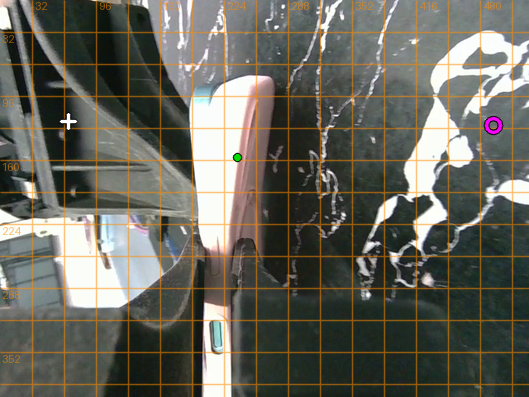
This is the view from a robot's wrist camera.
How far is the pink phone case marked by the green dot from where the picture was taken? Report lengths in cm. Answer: 12.7
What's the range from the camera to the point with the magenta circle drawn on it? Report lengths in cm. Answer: 9.7
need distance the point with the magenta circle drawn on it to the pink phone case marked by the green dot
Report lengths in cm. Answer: 7.5
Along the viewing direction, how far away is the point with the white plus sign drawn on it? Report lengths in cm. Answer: 16.9
